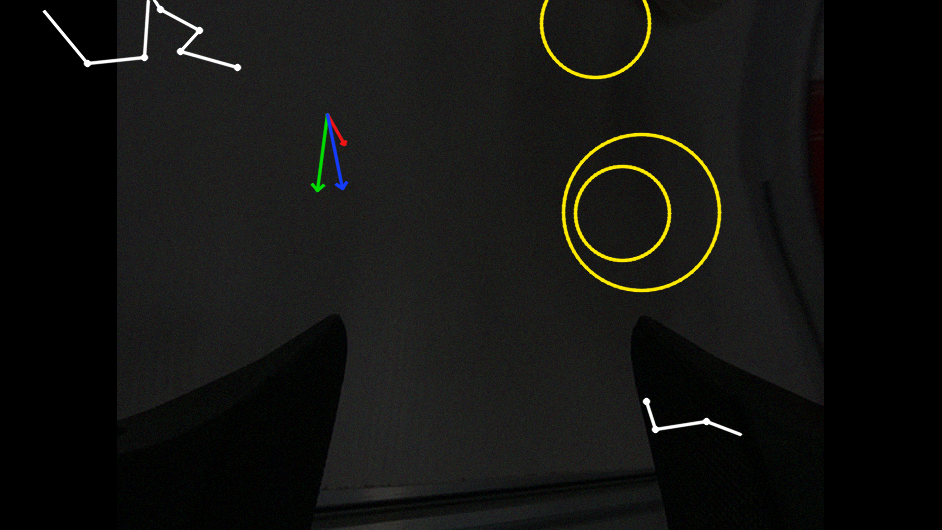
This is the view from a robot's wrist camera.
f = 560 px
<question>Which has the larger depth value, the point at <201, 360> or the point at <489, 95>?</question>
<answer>point at <489, 95></answer>
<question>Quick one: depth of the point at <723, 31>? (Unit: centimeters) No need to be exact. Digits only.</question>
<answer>48</answer>
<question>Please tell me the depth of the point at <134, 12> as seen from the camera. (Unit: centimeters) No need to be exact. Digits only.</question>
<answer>25</answer>
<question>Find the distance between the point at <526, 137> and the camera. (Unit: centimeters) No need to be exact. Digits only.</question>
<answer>36</answer>
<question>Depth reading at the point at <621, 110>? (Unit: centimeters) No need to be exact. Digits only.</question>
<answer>41</answer>
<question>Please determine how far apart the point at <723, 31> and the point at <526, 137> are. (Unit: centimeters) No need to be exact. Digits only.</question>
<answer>26</answer>
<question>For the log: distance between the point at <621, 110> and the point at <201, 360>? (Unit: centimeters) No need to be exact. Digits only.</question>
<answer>32</answer>
